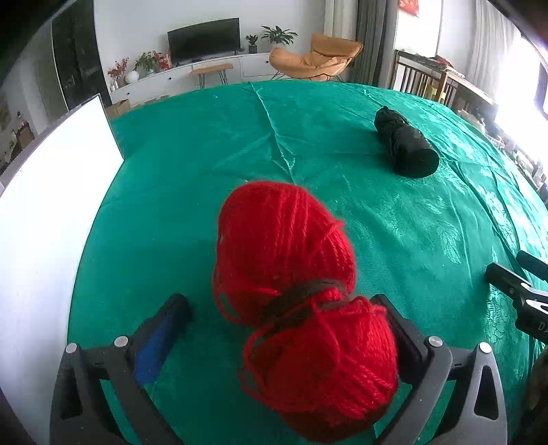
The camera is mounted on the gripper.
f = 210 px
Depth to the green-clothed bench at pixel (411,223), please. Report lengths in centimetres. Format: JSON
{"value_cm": 14.0}

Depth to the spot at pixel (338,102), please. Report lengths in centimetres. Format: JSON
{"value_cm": 29.3}

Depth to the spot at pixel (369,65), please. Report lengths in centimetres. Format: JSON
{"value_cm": 158.5}

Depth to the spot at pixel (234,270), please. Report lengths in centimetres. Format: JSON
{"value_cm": 8.7}

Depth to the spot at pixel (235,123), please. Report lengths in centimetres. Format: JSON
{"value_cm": 23.8}

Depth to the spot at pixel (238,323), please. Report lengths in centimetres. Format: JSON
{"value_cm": 10.0}

